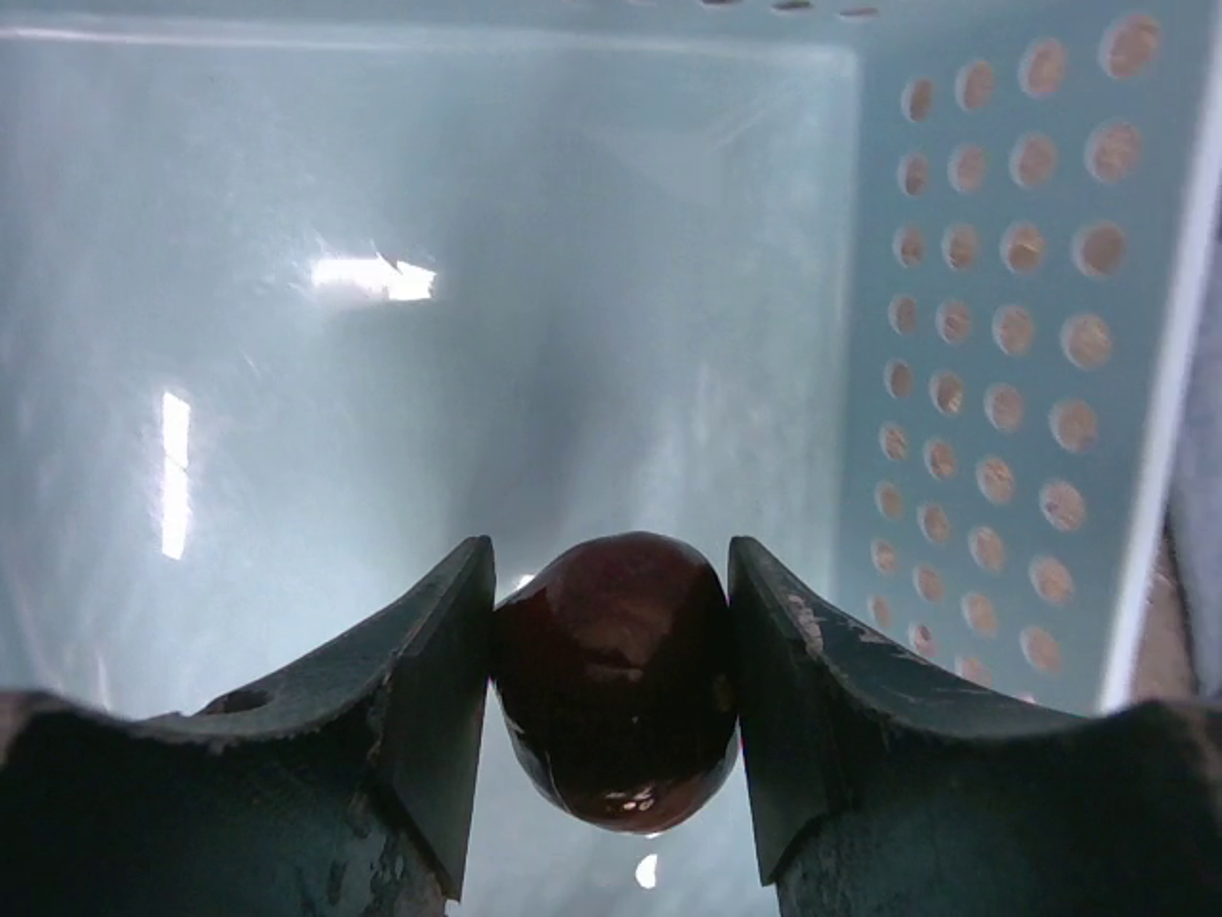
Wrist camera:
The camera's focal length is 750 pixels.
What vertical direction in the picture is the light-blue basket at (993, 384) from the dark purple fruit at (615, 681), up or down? Up.
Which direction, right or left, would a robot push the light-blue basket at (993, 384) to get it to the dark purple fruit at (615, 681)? Left.
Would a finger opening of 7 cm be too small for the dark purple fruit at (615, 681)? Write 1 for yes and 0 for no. 0
